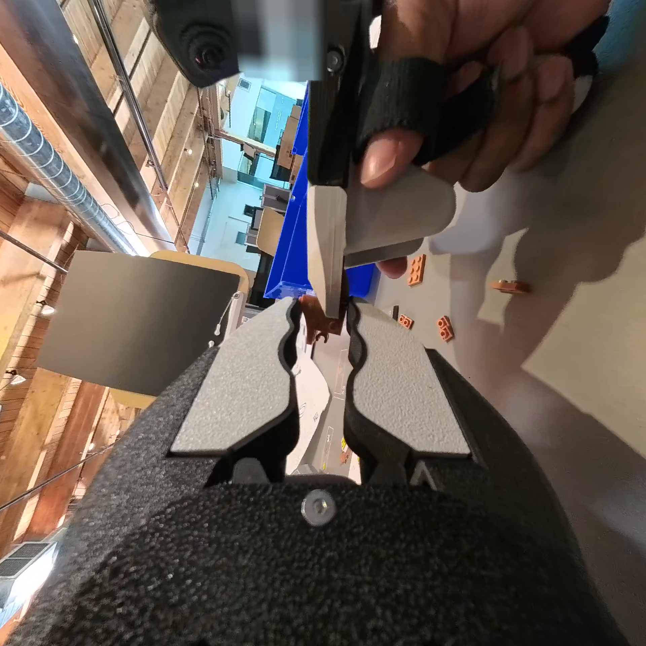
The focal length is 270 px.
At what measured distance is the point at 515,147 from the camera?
0.122m

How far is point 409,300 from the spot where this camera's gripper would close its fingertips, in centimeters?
11.7

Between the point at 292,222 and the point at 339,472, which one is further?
the point at 292,222

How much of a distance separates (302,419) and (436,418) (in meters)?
0.381

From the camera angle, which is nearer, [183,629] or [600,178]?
[183,629]

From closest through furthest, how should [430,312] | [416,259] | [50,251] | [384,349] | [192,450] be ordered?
[192,450] < [384,349] < [430,312] < [416,259] < [50,251]

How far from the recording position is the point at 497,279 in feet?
0.499

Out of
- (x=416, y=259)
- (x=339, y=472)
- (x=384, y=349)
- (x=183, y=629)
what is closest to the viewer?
(x=183, y=629)

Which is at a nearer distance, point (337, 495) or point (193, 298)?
point (337, 495)

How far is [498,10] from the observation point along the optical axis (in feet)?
0.314

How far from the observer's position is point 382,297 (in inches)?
11.14

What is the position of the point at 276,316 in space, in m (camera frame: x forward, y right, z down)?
(0.109, -0.019, -0.003)

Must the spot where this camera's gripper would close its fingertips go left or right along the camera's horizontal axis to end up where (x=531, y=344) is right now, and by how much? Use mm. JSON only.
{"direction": "right", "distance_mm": 98}

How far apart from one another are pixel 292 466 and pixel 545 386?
348 mm

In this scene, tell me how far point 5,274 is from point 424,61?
13.437 feet

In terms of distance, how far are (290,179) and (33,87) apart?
199.8 cm

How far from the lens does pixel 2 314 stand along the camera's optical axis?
8.552ft

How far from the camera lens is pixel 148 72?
432.1cm

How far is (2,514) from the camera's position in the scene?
320.1 centimetres

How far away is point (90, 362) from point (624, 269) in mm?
781

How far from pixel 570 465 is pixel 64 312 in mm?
856

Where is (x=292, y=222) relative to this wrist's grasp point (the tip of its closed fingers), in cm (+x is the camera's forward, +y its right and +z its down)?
(41.8, -6.3, -19.7)

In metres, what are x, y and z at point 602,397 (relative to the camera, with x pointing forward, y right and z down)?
(0.098, 0.101, 0.027)

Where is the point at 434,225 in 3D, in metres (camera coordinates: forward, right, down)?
(0.110, 0.046, -0.040)

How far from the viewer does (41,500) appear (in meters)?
3.902

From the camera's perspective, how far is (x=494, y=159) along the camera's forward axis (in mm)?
125

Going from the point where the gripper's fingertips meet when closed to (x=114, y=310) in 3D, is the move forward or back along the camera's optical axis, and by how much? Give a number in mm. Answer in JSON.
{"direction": "forward", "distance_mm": 452}
